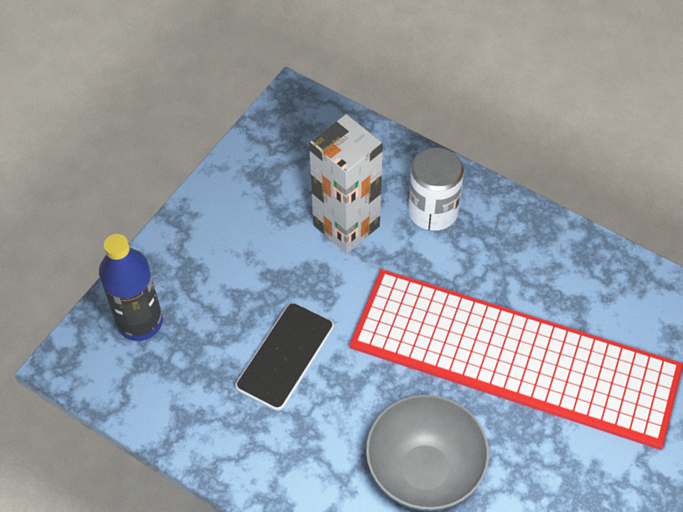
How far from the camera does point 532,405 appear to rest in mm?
1600

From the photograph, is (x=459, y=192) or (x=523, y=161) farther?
(x=523, y=161)

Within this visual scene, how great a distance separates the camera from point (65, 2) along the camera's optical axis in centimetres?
285.5

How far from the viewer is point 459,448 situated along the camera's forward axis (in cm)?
156.5

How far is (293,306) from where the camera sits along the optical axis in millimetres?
1685

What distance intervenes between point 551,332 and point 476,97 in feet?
3.733

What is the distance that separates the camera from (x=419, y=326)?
1.656 m

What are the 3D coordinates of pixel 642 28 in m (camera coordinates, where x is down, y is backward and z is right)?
(-0.528, -2.796, 0.698)

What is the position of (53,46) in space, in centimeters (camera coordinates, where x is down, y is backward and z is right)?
(-48.4, -278.2, -66.6)

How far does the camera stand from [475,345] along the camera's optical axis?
5.381ft

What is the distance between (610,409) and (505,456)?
0.503ft

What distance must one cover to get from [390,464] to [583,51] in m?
1.495

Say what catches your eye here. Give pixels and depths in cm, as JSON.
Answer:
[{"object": "box", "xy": [346, 183], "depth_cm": 158.7}, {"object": "phone", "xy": [284, 356], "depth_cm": 164.3}]

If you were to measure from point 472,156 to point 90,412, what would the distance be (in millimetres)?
1246

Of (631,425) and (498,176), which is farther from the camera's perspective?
(498,176)

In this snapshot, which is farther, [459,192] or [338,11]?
[338,11]

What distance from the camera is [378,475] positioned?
5.001 feet

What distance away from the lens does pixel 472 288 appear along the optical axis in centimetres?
170.7
